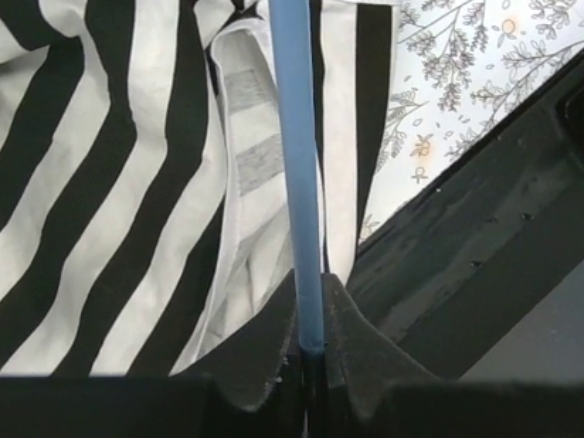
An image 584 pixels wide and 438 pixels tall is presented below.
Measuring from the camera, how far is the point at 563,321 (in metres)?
0.397

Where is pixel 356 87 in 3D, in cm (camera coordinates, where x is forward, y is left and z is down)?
(30.2, -3.5, -7.2)

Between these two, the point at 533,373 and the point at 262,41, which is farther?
the point at 533,373

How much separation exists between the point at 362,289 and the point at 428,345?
65 mm

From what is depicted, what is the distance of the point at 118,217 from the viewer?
0.289 m

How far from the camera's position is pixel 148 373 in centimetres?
28.7

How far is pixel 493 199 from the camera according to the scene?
36.4cm

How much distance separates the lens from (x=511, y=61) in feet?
1.145

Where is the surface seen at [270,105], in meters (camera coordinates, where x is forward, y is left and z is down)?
(0.296, 0.011, -0.060)

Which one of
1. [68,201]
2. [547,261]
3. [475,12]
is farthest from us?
[547,261]

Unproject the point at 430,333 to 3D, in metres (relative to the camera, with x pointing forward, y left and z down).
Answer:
(0.369, -0.093, 0.077)

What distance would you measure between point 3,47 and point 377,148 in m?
0.190

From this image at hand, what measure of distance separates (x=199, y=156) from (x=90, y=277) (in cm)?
8.4

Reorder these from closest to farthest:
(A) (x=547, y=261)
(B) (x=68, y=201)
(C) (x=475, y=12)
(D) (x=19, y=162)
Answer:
(D) (x=19, y=162) < (B) (x=68, y=201) < (C) (x=475, y=12) < (A) (x=547, y=261)

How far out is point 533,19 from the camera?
34.8cm

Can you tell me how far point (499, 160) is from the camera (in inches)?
14.21

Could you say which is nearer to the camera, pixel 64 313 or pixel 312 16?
pixel 64 313

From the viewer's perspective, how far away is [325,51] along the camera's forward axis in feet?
0.966

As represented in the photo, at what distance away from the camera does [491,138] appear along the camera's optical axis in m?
0.362

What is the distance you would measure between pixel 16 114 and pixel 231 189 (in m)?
0.107

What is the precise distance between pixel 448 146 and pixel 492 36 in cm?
7.5

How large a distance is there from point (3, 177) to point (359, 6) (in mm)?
191

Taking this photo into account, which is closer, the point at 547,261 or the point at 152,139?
the point at 152,139
